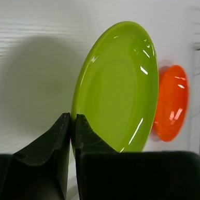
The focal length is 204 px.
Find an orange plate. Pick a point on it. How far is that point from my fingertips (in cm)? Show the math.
Where the fingertips would meet: pixel (72, 117), depth ≈ 14.9 cm
Orange plate: pixel (171, 103), depth ≈ 41.7 cm
Forward = object depth - fingertip depth = 41.7 - 14.9 = 26.8 cm
Right of the fingertips ≈ 19.4 cm
Down from the fingertips ≈ 0.0 cm
Distance = √(forward² + right² + down²) = √(26.8² + 19.4² + 0.0²) = 33.1 cm
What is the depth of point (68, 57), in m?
0.227
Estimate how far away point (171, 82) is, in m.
0.403
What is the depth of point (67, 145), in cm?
11.9
